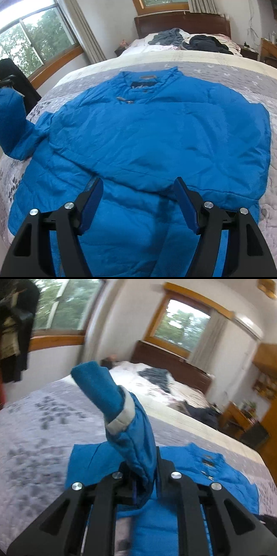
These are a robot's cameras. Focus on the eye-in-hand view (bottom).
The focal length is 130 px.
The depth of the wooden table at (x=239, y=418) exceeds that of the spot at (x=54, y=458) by 1.80 metres.
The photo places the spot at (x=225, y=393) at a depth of 2.58 metres.
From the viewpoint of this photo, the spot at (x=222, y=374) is 2.41 metres away.
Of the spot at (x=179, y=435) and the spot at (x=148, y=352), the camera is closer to the spot at (x=179, y=435).
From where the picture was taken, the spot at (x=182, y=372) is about 2.52 metres away.
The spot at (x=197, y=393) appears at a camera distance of 2.34 metres.
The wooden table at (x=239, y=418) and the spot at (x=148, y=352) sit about 2.31 metres from each other.
